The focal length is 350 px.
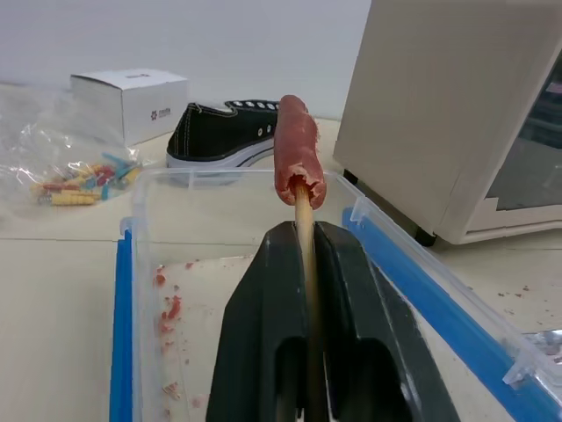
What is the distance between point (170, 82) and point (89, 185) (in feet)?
0.682

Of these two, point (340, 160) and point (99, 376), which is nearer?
point (99, 376)

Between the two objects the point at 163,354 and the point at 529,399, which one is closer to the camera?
the point at 529,399

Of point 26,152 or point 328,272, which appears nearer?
point 328,272

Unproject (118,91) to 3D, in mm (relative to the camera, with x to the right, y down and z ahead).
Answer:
(-178, -133, 374)

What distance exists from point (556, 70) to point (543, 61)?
20mm

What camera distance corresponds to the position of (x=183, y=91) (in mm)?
458

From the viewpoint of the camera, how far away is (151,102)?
0.405 meters

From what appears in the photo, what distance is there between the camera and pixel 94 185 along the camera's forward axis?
27.7 cm

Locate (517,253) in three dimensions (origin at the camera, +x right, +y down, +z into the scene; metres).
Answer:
(0.210, 0.037, 0.302)

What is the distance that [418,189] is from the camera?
0.279m

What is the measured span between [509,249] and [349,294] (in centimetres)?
31.3

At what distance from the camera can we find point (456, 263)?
0.270 m

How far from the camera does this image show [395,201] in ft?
0.995

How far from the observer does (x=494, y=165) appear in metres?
0.221

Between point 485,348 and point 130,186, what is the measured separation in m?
0.274

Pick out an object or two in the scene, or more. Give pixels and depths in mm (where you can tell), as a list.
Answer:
- wooden skewer (304, 229): 89 mm
- clear box (140, 228)

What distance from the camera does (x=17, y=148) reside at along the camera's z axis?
0.910 ft
